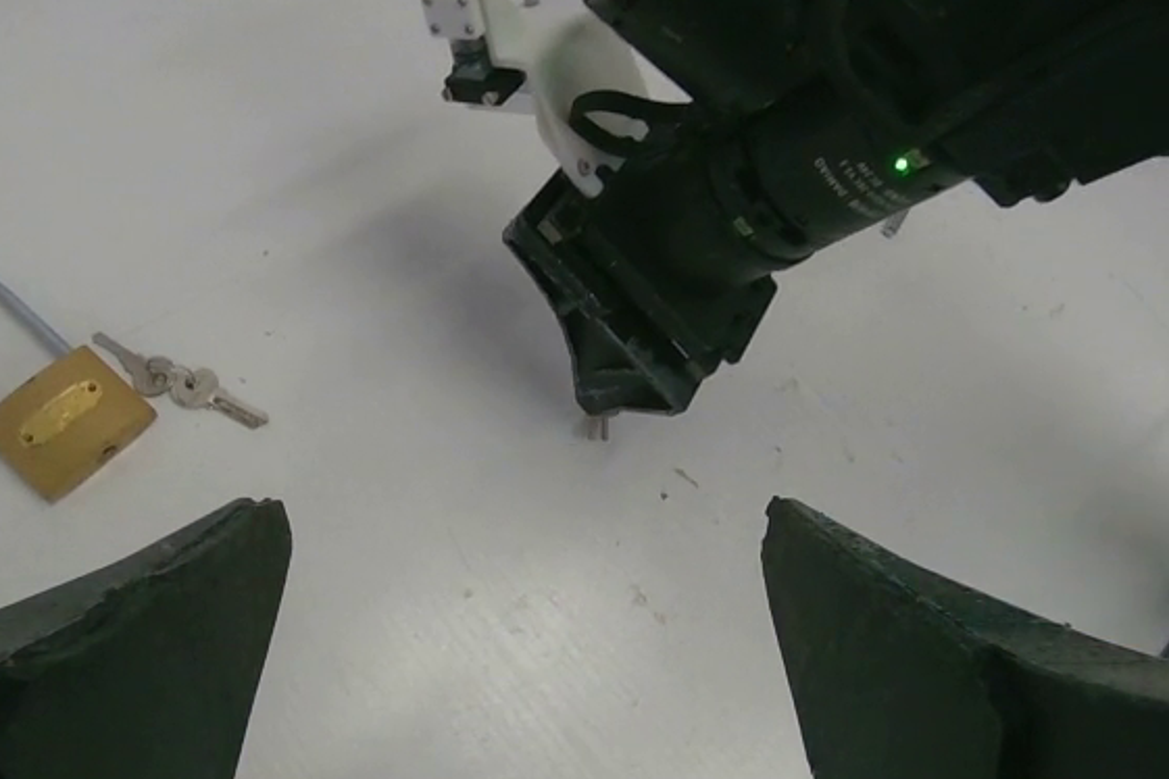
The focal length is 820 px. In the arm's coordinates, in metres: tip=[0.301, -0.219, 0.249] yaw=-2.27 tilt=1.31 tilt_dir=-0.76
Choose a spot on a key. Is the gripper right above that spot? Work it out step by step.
Key: at (196, 390)
Going straight down, the gripper lands at: (408, 672)
Gap right in the image ≈ -0.106 m
Gap up in the image ≈ 0.120 m
Image right, in the arm's axes = (cos(yaw), sin(yaw)) = (cos(-2.27), sin(-2.27)) = (-0.644, -0.765)
Image up, in the arm's axes = (-sin(yaw), cos(yaw)) = (0.765, -0.644)
Move = gap right × image right + gap up × image up = -0.106 × (-0.644, -0.765) + 0.120 × (0.765, -0.644) = (0.160, 0.004) m
New position = tip + move = (0.301, -0.219) + (0.160, 0.004) = (0.461, -0.215) m
Distance to move = √(0.160² + 0.004²) = 0.160 m
Lined up (within 0.02 m)? 0.160 ≥ 0.02, so no
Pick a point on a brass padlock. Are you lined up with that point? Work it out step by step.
Brass padlock: at (57, 430)
Going straight down, the gripper lands at: (408, 672)
Gap right in the image ≈ -0.156 m
Gap up in the image ≈ 0.091 m
Image right, in the arm's axes = (cos(yaw), sin(yaw)) = (cos(-2.27), sin(-2.27)) = (-0.644, -0.765)
Image up, in the arm's axes = (-sin(yaw), cos(yaw)) = (0.765, -0.644)
Move = gap right × image right + gap up × image up = -0.156 × (-0.644, -0.765) + 0.091 × (0.765, -0.644) = (0.170, 0.061) m
New position = tip + move = (0.301, -0.219) + (0.170, 0.061) = (0.471, -0.158) m
Distance to move = √(0.170² + 0.061²) = 0.181 m
Lined up (within 0.02 m)? 0.181 ≥ 0.02, so no
